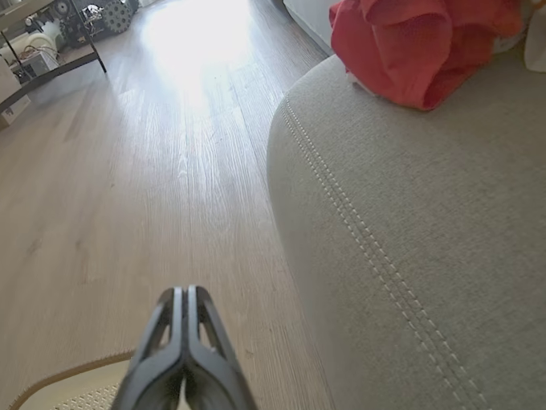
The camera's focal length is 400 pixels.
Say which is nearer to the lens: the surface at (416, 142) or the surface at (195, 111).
The surface at (416, 142)
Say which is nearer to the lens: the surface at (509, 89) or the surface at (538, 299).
The surface at (538, 299)
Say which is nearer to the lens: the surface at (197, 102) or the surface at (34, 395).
The surface at (34, 395)
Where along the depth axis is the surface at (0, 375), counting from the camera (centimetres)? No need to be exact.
Around 68 centimetres
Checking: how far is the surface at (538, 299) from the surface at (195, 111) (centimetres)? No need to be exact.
Around 128 centimetres
